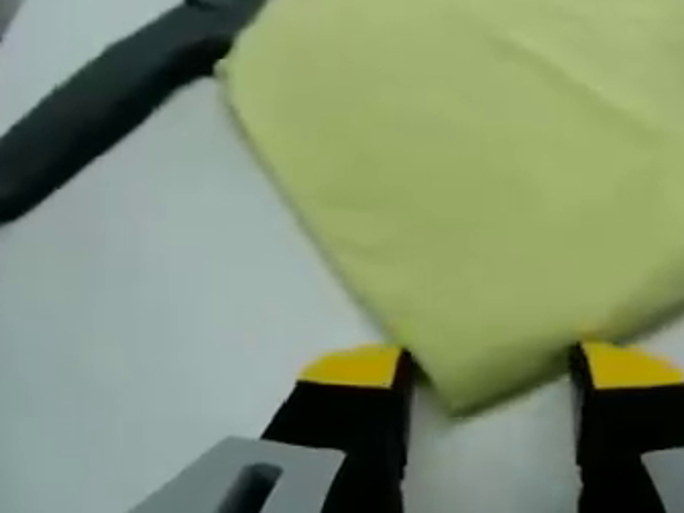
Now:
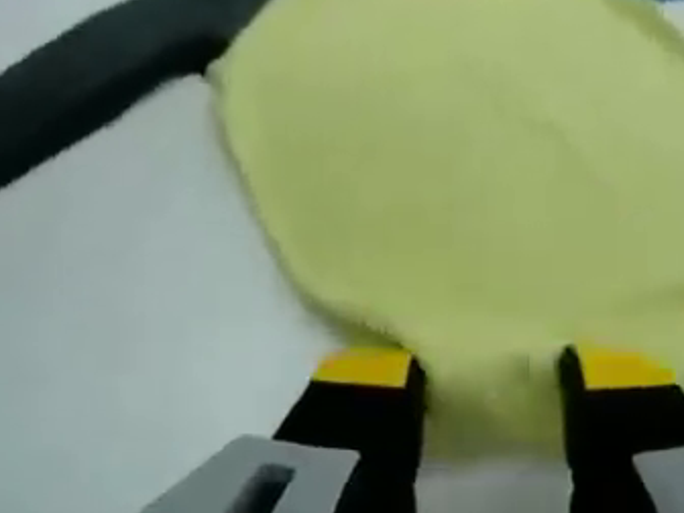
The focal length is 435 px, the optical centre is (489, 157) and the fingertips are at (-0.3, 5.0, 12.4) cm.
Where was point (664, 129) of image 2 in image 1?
[650, 53]
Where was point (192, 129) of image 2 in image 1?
[208, 121]
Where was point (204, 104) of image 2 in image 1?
[216, 99]
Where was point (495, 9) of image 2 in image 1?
out of view
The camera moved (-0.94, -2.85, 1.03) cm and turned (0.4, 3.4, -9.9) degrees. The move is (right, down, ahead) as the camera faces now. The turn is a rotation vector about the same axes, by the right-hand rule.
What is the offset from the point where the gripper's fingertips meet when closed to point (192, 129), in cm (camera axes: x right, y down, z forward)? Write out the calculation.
Match in image 1: (208, 121)
Lens distortion: too large to triangulate
Depth by eye ≈ 16.4 cm
Right of the camera ≈ -13.5 cm
Down from the camera ≈ -1.3 cm
From the fingertips = (right, down, depth) − fingertips = (-13.5, -1.3, 16.4) − (-0.3, 5.0, 12.4) = (-13.2, -6.3, 4.0) cm
Is that point where the fingertips would close? no
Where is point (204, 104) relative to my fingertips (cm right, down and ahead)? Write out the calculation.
Match in image 1: (216, 99)
Lens distortion: too large to triangulate
Depth by eye ≈ 17.5 cm
Right of the camera ≈ -13.7 cm
Down from the camera ≈ -2.5 cm
From the fingertips = (right, down, depth) − fingertips = (-13.7, -2.5, 17.5) − (-0.3, 5.0, 12.4) = (-13.4, -7.5, 5.1) cm
Is that point where the fingertips would close? no
